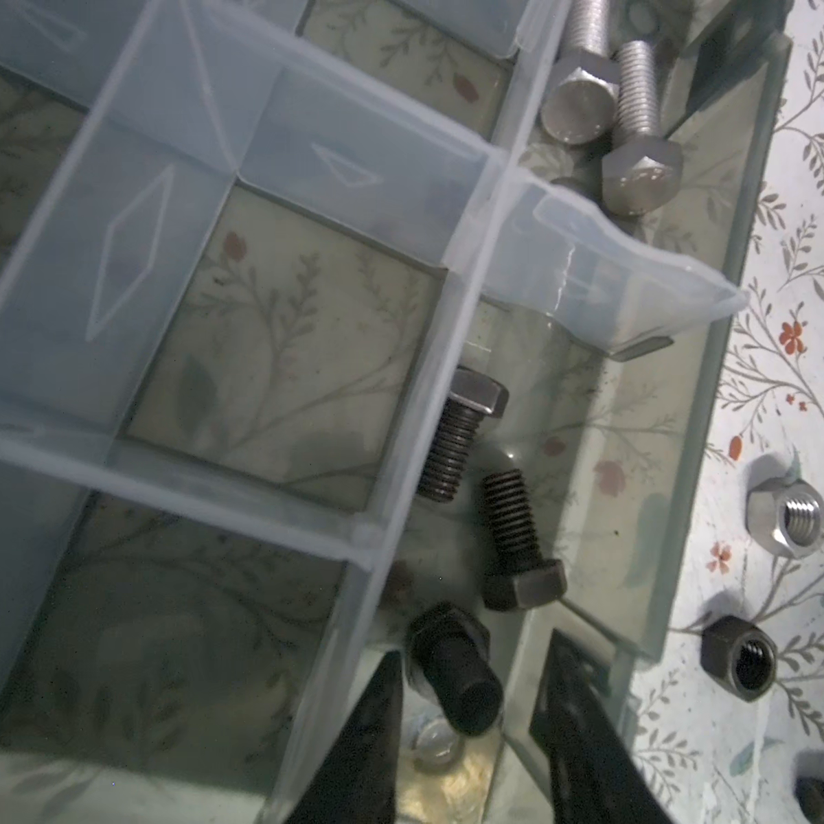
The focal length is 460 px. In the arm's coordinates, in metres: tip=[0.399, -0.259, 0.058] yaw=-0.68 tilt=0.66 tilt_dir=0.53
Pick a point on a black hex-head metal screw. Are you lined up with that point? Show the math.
Black hex-head metal screw: pixel (525, 581)
Going straight down, the gripper lands at: (456, 658)
Offset right in the picture ≈ 0.020 m
Offset up in the picture ≈ 0.014 m
Picture right, in the arm's axes = (cos(yaw), sin(yaw)) = (cos(-0.68), sin(-0.68)) = (0.778, -0.629)
Picture up, in the arm's axes = (-sin(yaw), cos(yaw)) = (0.629, 0.778)
Move = offset right * picture right + offset up * picture up = 0.020 * (0.778, -0.629) + 0.014 * (0.629, 0.778) = (0.024, -0.002) m
Goal = tip + move = (0.399, -0.259) + (0.024, -0.002) = (0.423, -0.261) m
Length of the move = sqrt(0.024^2 + (-0.002)^2) = 0.024 m
Lined up (within 0.02 m)? 0.024 >= 0.02, so no
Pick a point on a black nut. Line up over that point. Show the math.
Black nut: pixel (736, 645)
Going straight down, the gripper lands at: (456, 658)
Offset right in the picture ≈ 0.098 m
Offset up in the picture ≈ -0.012 m (measured parallel to the ground, though from here the point appears above the landing spot)
Picture right, in the arm's axes = (cos(yaw), sin(yaw)) = (cos(-0.68), sin(-0.68)) = (0.778, -0.629)
Picture up, in the arm's axes = (-sin(yaw), cos(yaw)) = (0.629, 0.778)
Move = offset right * picture right + offset up * picture up = 0.098 * (0.778, -0.629) + (-0.012) * (0.629, 0.778) = (0.069, -0.071) m
Goal = tip + move = (0.399, -0.259) + (0.069, -0.071) = (0.468, -0.330) m
Length of the move = sqrt(0.069^2 + (-0.071)^2) = 0.099 m
Lined up before moving (within 0.02 m)? 0.099 >= 0.02, so no
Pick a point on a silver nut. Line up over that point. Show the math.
Silver nut: pixel (786, 507)
Going straight down, the gripper lands at: (456, 658)
Offset right in the picture ≈ 0.129 m
Offset up in the picture ≈ 0.028 m
Picture right, in the arm's axes = (cos(yaw), sin(yaw)) = (cos(-0.68), sin(-0.68)) = (0.778, -0.629)
Picture up, in the arm's axes = (-sin(yaw), cos(yaw)) = (0.629, 0.778)
Move = offset right * picture right + offset up * picture up = 0.129 * (0.778, -0.629) + 0.028 * (0.629, 0.778) = (0.118, -0.059) m
Goal = tip + move = (0.399, -0.259) + (0.118, -0.059) = (0.517, -0.318) m
Length of the move = sqrt(0.118^2 + (-0.059)^2) = 0.132 m
Lined up before moving (within 0.02 m)? 0.132 >= 0.02, so no
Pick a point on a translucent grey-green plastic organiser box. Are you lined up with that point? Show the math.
Translucent grey-green plastic organiser box: pixel (219, 104)
Going straight down, the gripper lands at: (456, 658)
Offset right in the picture ≈ -0.054 m
Offset up in the picture ≈ 0.111 m
Picture right, in the arm's axes = (cos(yaw), sin(yaw)) = (cos(-0.68), sin(-0.68)) = (0.778, -0.629)
Picture up, in the arm's axes = (-sin(yaw), cos(yaw)) = (0.629, 0.778)
Move = offset right * picture right + offset up * picture up = -0.054 * (0.778, -0.629) + 0.111 * (0.629, 0.778) = (0.028, 0.120) m
Goal = tip + move = (0.399, -0.259) + (0.028, 0.120) = (0.427, -0.139) m
Length of the move = sqrt(0.028^2 + 0.120^2) = 0.123 m
Lined up (within 0.02 m)? 0.123 >= 0.02, so no
